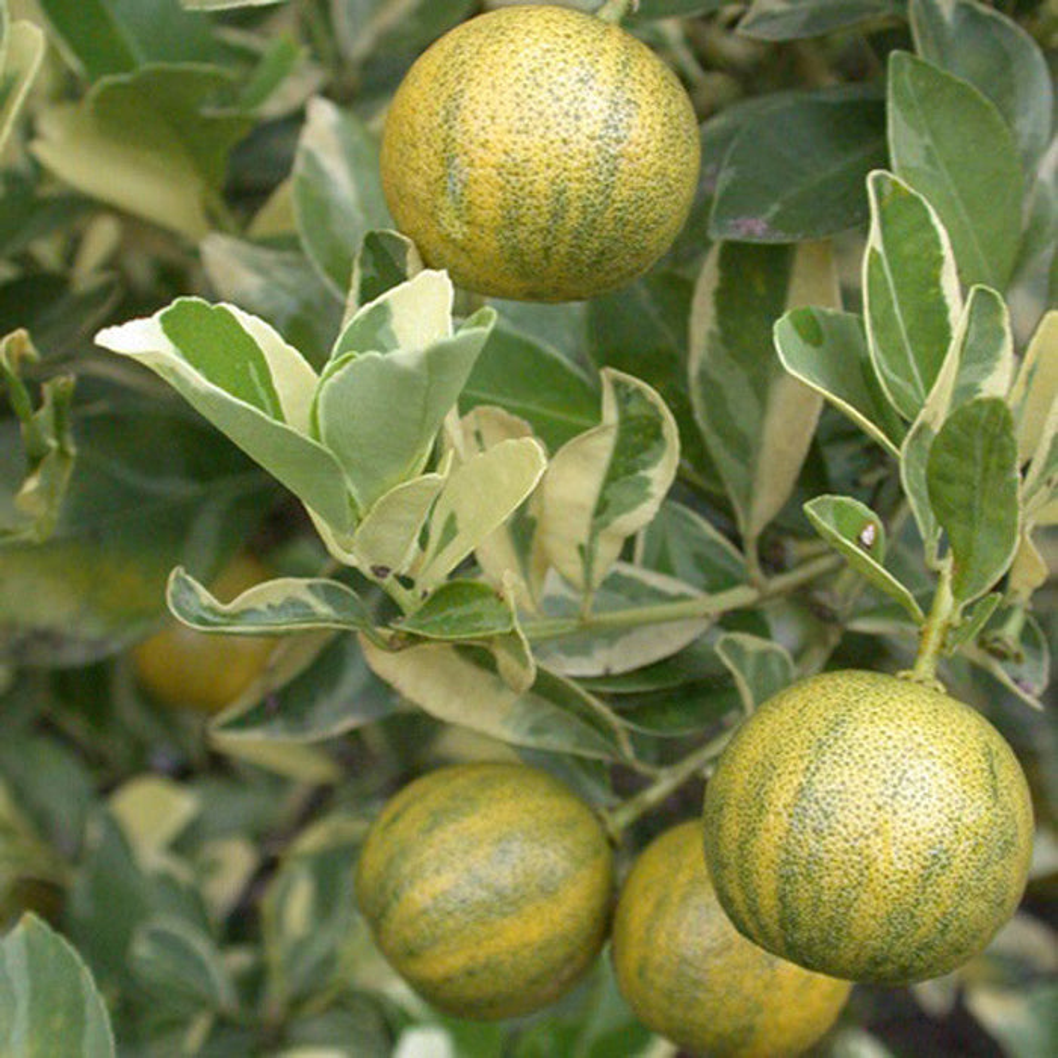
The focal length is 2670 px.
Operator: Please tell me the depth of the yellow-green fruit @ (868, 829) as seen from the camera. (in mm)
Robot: Around 318 mm
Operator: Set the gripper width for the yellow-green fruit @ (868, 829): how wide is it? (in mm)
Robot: Around 39 mm
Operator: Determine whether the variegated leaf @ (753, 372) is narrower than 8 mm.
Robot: No
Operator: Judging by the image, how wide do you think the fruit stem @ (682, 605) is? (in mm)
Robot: Around 3 mm
